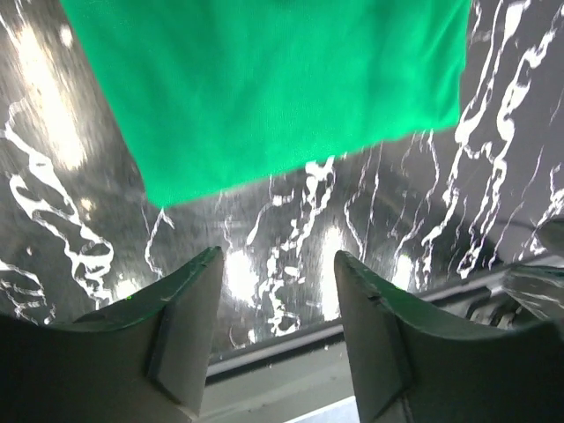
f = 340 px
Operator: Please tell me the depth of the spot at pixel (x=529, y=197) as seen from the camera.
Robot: Around 13.6 inches.
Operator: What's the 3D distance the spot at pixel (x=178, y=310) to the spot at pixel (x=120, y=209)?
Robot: About 5.6 inches apart.
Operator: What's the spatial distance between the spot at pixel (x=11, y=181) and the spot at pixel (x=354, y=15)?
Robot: Somewhere around 7.6 inches.
